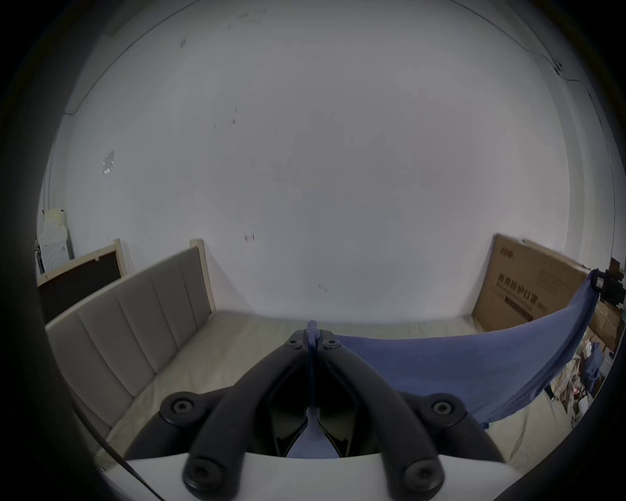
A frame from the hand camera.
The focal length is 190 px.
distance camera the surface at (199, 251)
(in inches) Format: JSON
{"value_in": 31.4}
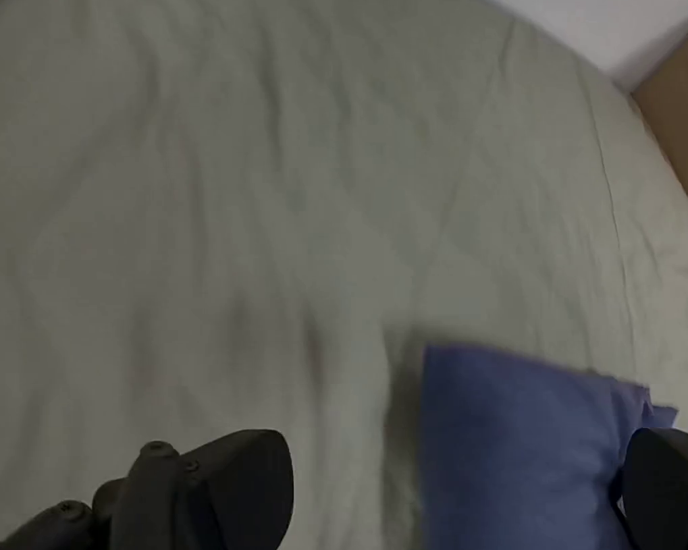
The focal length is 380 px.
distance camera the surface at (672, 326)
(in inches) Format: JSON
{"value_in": 13.1}
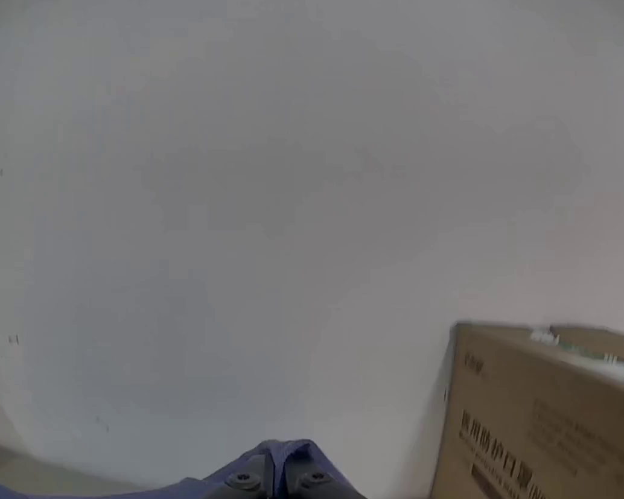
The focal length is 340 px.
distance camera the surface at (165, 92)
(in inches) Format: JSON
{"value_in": 32.4}
